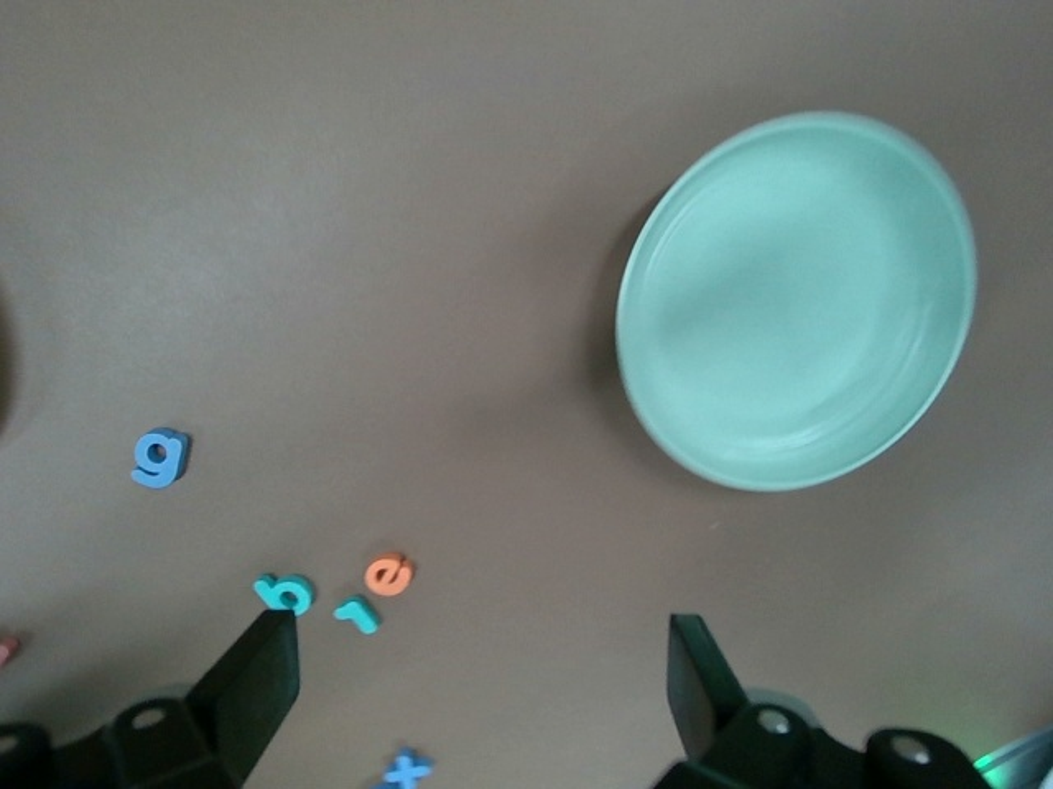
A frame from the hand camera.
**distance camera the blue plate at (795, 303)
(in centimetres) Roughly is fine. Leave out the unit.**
36

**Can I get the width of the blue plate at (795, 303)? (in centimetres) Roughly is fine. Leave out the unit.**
20

